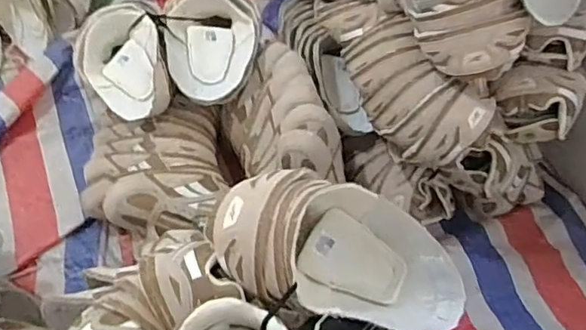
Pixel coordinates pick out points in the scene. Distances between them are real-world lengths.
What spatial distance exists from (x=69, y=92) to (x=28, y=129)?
12.5 cm

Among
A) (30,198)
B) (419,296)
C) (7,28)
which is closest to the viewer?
(419,296)

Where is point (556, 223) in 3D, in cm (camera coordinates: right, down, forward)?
(49.5, 11.2, 105.0)

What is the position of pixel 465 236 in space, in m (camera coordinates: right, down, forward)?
(0.319, 0.134, 1.028)

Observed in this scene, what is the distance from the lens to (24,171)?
1077 millimetres

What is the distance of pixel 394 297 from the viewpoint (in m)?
0.662

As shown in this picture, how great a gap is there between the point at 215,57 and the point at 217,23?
0.105 meters

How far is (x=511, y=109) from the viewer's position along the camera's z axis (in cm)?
86.1

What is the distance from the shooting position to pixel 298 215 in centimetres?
57.4

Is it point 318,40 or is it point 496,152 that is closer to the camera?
point 496,152

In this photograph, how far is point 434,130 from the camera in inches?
33.85

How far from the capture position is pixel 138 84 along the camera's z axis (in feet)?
3.418

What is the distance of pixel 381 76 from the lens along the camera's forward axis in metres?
0.922

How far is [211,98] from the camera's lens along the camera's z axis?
1.022 meters

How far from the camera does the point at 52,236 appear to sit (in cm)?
99.7

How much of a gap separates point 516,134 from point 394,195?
21.9cm

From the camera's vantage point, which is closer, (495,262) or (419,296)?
(419,296)

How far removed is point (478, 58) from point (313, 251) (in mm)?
385

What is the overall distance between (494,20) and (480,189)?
29.0cm

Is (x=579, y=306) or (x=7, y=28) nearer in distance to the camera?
(x=579, y=306)

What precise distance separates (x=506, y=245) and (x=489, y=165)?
0.184 metres

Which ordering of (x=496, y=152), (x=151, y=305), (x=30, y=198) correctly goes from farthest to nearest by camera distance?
(x=30, y=198) → (x=496, y=152) → (x=151, y=305)

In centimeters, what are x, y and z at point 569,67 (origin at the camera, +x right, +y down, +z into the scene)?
(42.0, -14.7, 86.3)
